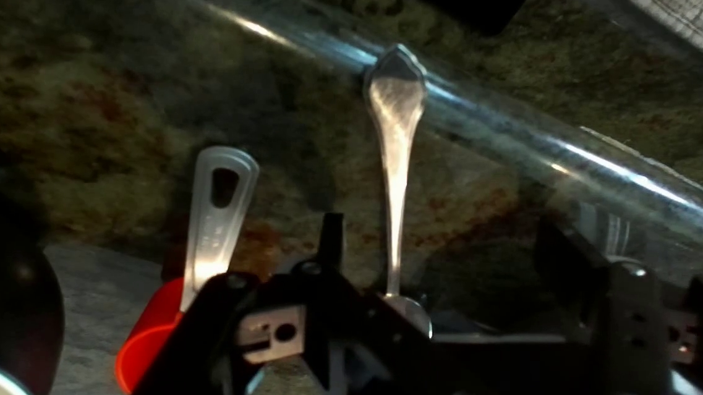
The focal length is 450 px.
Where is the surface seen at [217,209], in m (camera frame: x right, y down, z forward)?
(-0.045, 0.004, 0.154)

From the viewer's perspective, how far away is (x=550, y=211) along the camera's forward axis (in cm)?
17.1

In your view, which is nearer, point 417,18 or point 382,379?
point 382,379

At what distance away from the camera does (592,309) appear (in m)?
0.13

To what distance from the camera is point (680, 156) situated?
365mm

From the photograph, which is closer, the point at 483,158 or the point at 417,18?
the point at 483,158

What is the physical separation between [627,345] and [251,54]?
0.11 m

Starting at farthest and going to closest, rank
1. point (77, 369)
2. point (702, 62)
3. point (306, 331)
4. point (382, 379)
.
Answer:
point (702, 62), point (77, 369), point (306, 331), point (382, 379)

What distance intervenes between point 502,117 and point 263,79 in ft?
0.26

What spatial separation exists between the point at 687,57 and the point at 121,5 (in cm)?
34.6

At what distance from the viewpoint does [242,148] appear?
0.499ft

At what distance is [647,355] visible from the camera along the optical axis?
8.2cm

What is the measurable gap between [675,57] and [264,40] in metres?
0.31

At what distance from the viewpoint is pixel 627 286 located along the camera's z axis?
0.367ft

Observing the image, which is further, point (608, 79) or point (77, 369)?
point (608, 79)

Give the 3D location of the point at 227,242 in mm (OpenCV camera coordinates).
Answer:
(-43, 15, 159)

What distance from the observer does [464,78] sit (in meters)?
0.15

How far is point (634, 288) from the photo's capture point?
111 millimetres

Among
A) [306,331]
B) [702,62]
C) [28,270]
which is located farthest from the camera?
[702,62]

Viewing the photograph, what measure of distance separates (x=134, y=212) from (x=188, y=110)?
0.06m

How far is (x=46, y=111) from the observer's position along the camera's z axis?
5.64 inches

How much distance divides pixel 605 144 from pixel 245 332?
0.15 meters

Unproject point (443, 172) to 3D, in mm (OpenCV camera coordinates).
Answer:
(32, -9, 158)
